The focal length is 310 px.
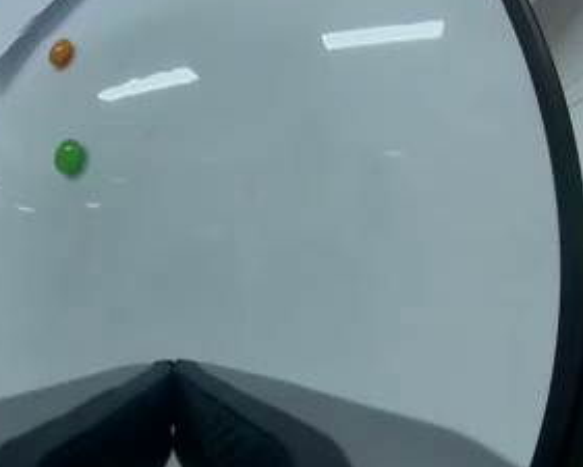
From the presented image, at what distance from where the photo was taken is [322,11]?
0.194 meters

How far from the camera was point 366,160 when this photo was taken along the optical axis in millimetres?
186

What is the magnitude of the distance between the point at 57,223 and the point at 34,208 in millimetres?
36

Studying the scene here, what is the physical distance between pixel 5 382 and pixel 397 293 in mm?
348

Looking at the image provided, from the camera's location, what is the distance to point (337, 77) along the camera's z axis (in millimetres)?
190

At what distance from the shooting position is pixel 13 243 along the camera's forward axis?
0.214 meters

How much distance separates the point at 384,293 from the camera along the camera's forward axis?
0.592 feet

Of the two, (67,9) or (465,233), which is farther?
(67,9)

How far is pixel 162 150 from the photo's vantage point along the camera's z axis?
201 millimetres

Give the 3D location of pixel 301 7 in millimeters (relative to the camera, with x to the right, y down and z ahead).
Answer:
(17, -156, 195)

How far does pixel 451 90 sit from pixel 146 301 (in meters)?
0.235

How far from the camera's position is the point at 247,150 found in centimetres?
19.4

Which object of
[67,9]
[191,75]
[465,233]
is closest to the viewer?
[465,233]

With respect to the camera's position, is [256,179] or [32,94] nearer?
[256,179]

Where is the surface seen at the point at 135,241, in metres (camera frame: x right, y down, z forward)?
(-0.106, 0.007, 0.199)

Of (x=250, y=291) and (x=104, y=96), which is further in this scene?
(x=104, y=96)

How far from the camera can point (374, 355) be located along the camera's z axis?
0.179 m

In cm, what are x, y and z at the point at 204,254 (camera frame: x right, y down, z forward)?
(-5.4, 1.4, 19.3)

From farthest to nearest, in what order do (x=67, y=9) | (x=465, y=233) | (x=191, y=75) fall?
(x=67, y=9) > (x=191, y=75) > (x=465, y=233)

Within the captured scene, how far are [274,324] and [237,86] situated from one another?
0.508 feet

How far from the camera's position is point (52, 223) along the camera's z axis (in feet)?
0.685

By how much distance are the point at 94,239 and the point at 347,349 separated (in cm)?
18.9

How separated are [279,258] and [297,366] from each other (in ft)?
0.210
